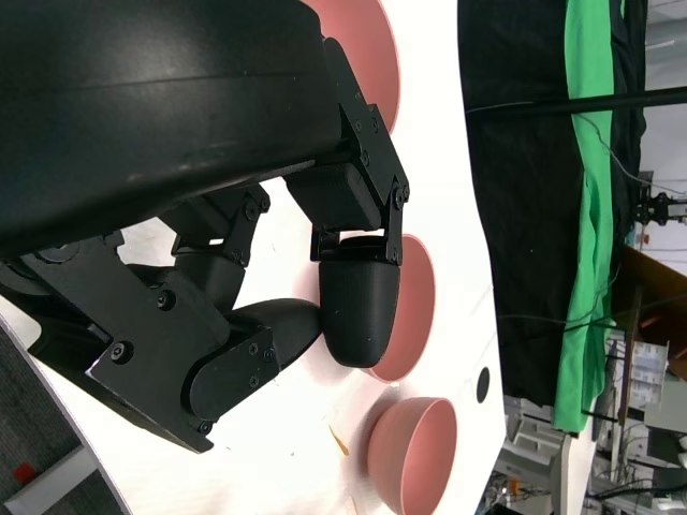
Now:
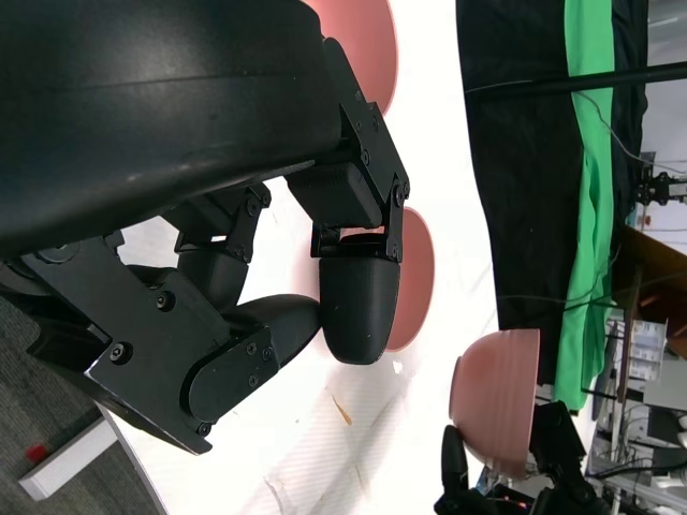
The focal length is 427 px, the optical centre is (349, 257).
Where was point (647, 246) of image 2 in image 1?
[646, 265]
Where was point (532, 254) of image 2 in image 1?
[532, 274]
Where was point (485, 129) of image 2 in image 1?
[485, 149]
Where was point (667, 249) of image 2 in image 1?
[667, 270]
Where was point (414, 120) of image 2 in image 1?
[416, 143]
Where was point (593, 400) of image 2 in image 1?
[592, 422]
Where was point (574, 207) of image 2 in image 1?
[574, 228]
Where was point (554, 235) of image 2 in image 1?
[554, 255]
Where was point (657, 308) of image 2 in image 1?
[657, 327]
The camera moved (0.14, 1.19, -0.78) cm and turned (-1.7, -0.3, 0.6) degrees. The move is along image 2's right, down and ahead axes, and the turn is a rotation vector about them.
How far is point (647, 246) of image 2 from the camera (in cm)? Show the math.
Same point in image 1: (646, 265)
Lens distortion: small
Corrected for the turn = (646, 265) rotated by (1.7, 0.3, -0.6) degrees = (649, 249)
Disparity in y = 249 - 246 = 3 px, too small to triangulate
Estimated depth ≈ 104.0 cm
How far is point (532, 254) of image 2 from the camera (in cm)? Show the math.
Same point in image 1: (532, 274)
Lens distortion: small
Corrected for the turn = (532, 274) rotated by (1.7, 0.3, -0.6) degrees = (535, 259)
Disparity in y = 259 - 254 = 5 px, too small to triangulate
Estimated depth ≈ 92.6 cm
